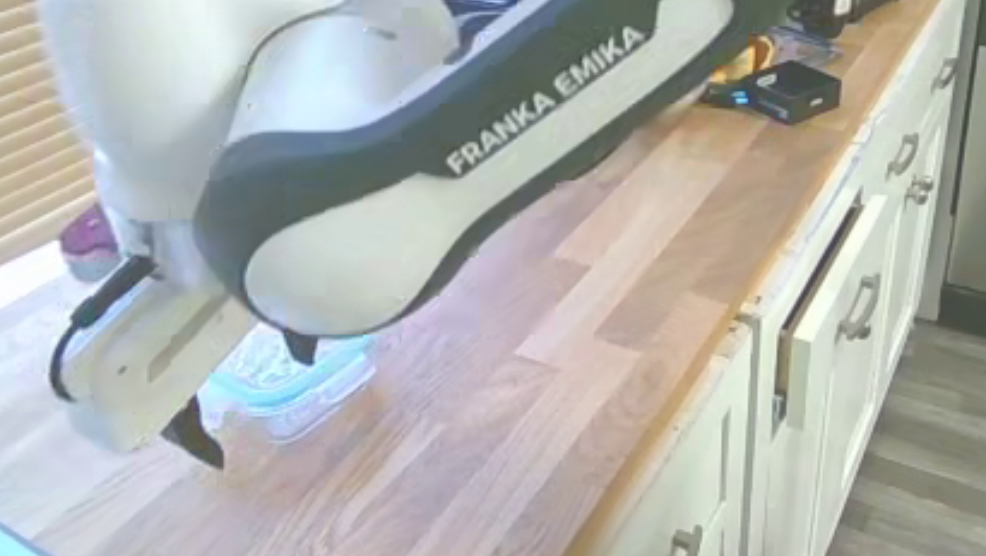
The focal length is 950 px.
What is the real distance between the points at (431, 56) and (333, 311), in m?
0.121
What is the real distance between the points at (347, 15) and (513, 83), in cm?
11.9
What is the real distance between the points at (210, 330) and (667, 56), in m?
0.321
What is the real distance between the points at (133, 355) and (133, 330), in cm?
1.3
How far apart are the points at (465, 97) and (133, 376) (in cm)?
26.1
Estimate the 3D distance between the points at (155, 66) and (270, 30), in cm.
4.9
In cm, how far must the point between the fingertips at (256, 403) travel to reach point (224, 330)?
11.9
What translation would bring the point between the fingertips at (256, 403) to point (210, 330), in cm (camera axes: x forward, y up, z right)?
-11.0, 6.9, 1.0
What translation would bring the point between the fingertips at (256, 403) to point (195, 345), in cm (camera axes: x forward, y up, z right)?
-11.8, 6.3, 0.5
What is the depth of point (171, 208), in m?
0.440
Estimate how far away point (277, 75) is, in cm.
38.5
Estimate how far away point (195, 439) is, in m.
0.552
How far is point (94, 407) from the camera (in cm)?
46.2
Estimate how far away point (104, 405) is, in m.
0.458
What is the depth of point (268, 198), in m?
0.338
